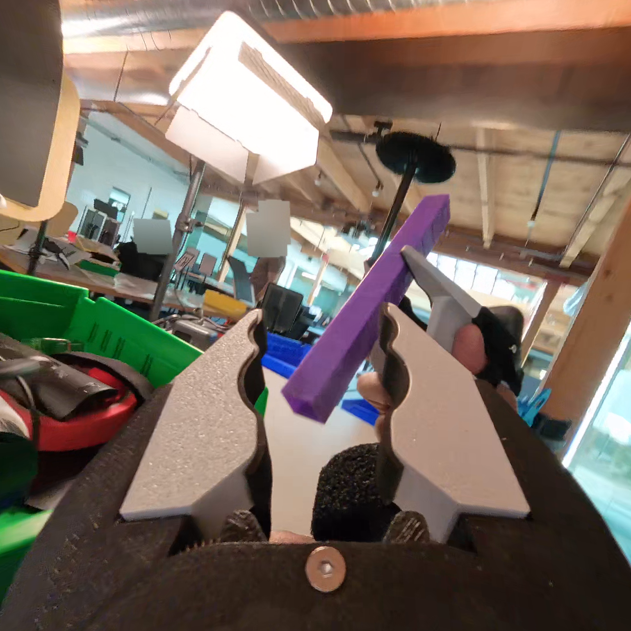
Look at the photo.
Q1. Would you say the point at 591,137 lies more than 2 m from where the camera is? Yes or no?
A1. yes

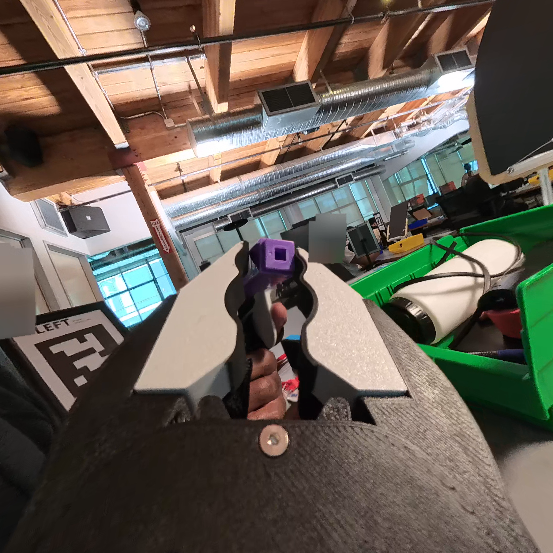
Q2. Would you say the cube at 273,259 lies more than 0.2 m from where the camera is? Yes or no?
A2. no

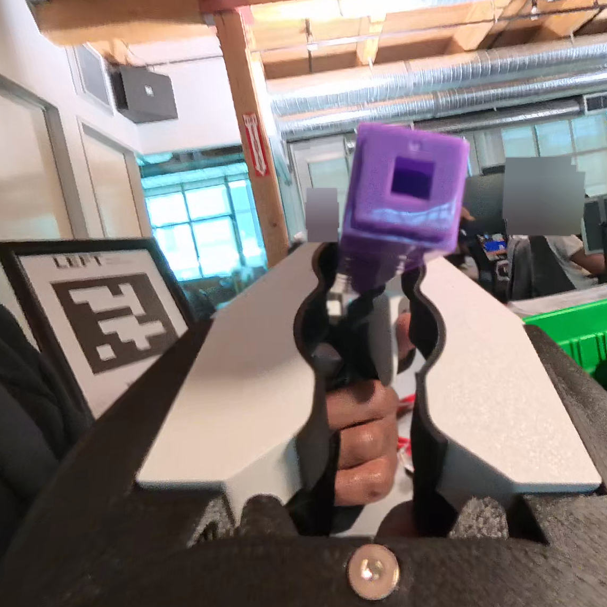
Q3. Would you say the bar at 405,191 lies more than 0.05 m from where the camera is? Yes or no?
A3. yes

